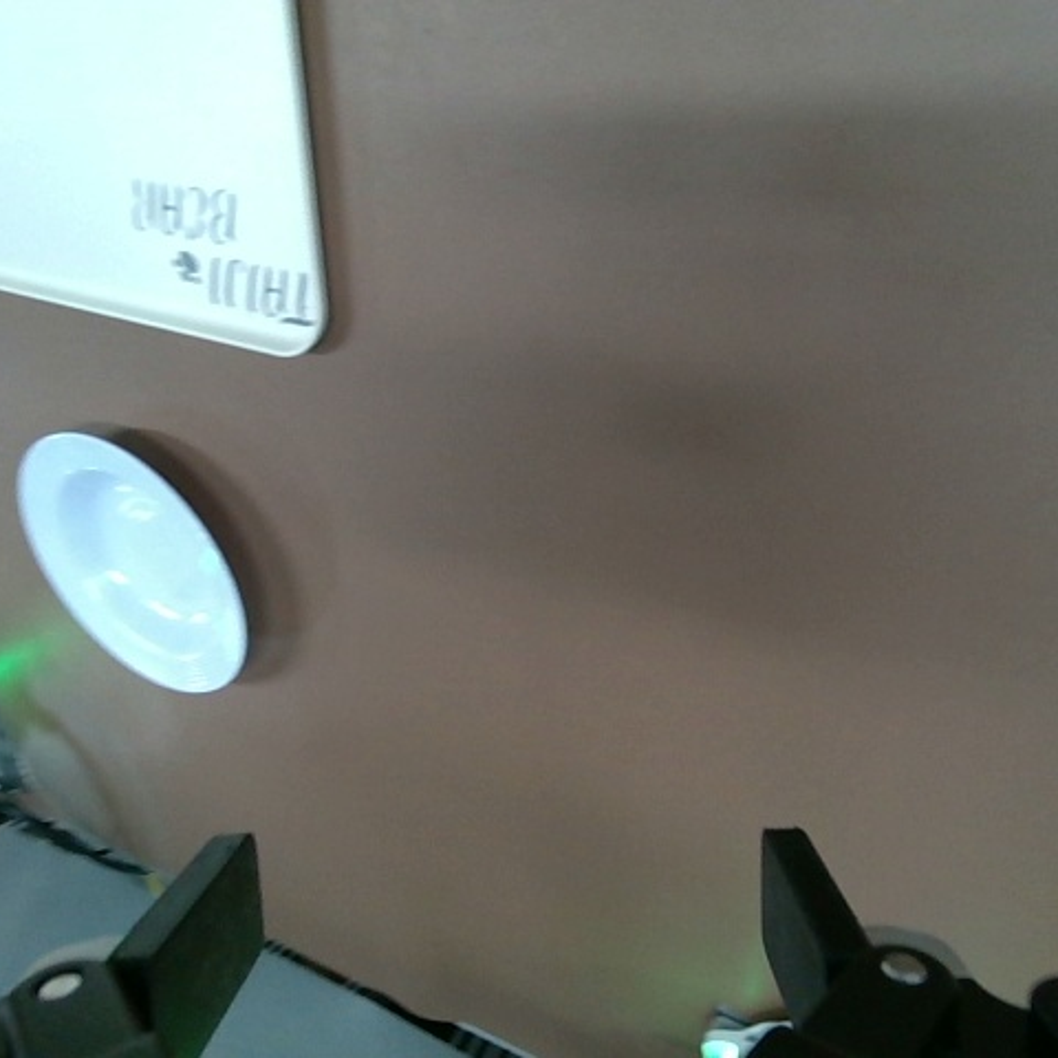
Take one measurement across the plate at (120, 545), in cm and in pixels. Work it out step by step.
Physical span: about 21.9 cm
Opposite edges: (39, 439), (223, 684)
Apparent span = sqrt((223 - 39)^2 + (684 - 439)^2) = 306 px
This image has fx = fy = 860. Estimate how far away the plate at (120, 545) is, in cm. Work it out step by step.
Distance = focal length * physical span / apparent span = 860 * 21.9 / 306 = 61.5 cm
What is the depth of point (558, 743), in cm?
55.6
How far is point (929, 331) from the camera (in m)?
0.341
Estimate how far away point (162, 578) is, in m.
0.664
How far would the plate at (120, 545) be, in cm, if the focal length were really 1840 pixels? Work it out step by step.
Distance = focal length * physical span / apparent span = 1840 * 21.9 / 306 = 131.7 cm
